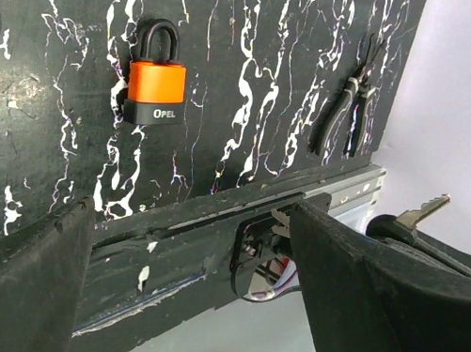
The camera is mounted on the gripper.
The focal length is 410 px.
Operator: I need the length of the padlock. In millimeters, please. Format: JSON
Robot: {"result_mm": 70}
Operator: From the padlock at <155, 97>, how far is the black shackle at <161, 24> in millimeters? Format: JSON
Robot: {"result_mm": 49}
